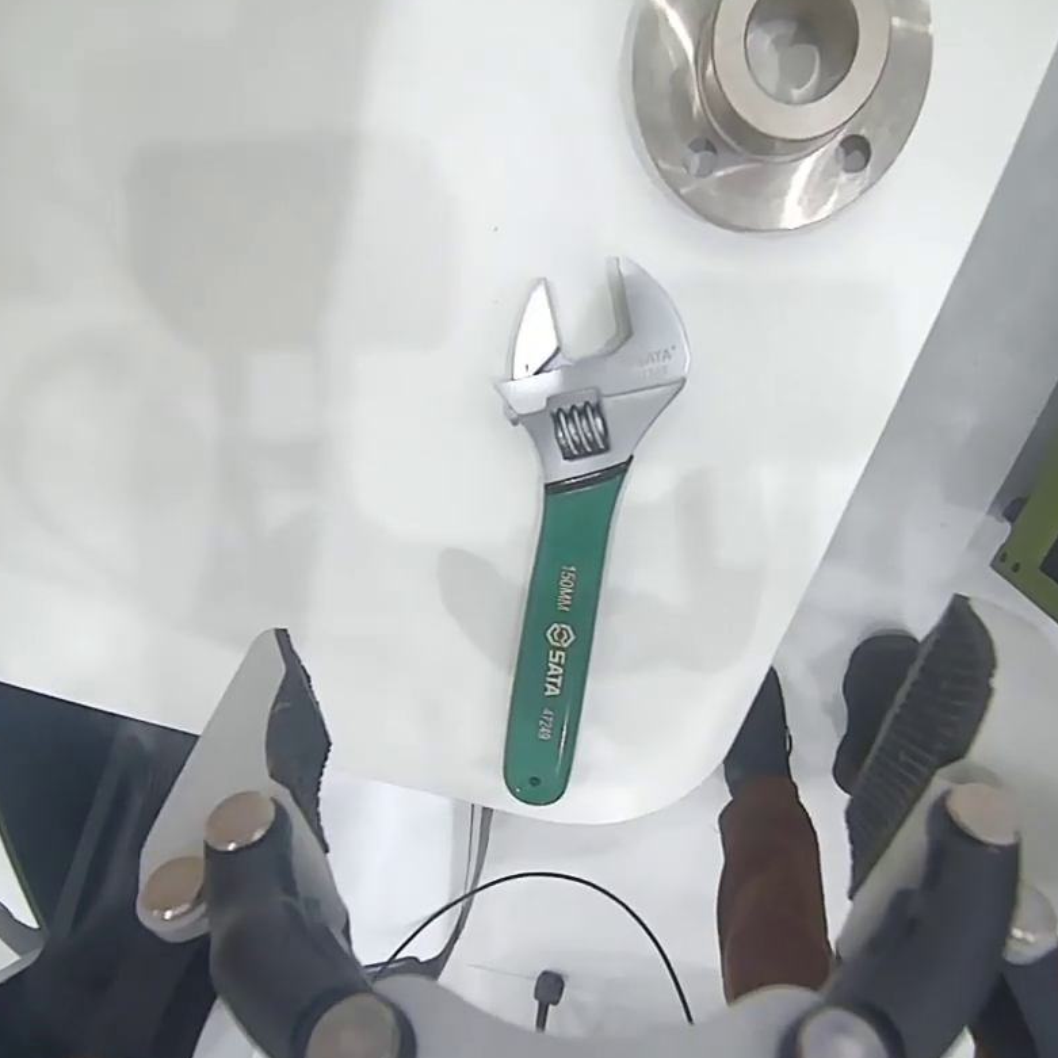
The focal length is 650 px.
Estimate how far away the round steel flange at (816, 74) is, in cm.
12.1
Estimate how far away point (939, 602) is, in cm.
82.2
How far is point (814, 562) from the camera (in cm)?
16.9
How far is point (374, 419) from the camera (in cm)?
15.8
